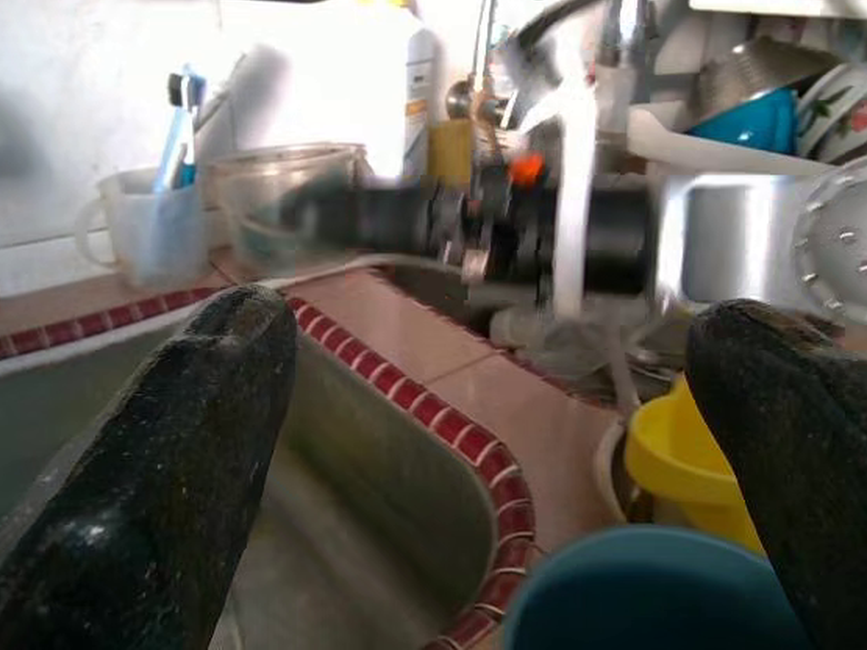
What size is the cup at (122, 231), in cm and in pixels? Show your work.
Real span ~ 9.9 cm
Edges: (75, 234), (204, 226)
Span in the image = sqrt((204 - 75)**2 + (234 - 226)**2) = 129 px
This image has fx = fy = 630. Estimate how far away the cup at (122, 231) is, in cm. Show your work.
Depth = focal length * real span / span in the image = 630 * 9.9 / 129 = 48.3 cm
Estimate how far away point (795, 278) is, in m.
0.204
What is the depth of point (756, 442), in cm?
8.1
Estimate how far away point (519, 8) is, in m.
0.615
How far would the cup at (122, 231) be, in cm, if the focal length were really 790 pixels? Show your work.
Depth = focal length * real span / span in the image = 790 * 9.9 / 129 = 60.6 cm
